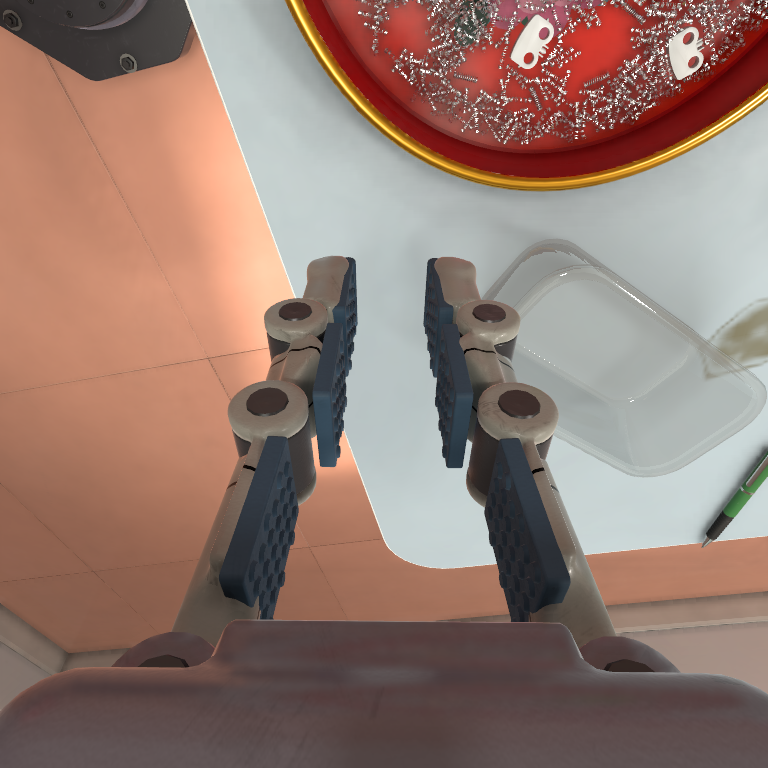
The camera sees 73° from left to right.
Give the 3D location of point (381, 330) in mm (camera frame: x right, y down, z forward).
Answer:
(-2, -34, 327)

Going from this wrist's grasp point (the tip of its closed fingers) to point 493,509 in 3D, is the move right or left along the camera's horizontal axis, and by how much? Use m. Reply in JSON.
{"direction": "right", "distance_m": 0.019}

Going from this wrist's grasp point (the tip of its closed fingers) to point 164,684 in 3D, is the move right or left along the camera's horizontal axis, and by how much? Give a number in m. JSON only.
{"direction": "left", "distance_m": 0.022}

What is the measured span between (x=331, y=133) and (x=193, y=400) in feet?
3.803

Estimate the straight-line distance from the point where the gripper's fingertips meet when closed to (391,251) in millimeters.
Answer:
165

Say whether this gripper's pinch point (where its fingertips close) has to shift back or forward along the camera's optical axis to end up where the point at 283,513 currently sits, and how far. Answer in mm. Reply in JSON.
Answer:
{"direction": "back", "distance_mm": 48}

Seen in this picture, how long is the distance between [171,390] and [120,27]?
76.5cm

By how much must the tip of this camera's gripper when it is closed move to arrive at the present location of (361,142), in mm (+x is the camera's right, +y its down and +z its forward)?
(-13, -104, 117)

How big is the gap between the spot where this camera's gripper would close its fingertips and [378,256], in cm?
16.6

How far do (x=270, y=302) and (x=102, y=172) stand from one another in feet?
1.264

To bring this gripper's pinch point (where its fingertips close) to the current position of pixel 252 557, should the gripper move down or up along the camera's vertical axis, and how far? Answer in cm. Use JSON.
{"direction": "down", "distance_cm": 4.1}

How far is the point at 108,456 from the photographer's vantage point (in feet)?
4.741

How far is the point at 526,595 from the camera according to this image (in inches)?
3.10

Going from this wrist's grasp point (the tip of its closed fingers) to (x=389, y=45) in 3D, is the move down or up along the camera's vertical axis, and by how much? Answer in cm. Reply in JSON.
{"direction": "up", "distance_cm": 13.3}

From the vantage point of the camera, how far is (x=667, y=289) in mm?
306

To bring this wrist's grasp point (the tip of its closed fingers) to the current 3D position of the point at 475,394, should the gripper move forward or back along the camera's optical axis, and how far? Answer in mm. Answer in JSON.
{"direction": "back", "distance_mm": 28}

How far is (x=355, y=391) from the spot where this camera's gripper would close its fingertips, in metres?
0.223

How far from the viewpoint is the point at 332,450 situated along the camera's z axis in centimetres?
11.0

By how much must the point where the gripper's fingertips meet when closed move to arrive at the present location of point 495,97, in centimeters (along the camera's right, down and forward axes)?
(5.0, -11.7, 10.0)

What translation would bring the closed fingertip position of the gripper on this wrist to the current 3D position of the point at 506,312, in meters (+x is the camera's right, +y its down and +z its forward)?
(0.027, -0.001, -0.017)
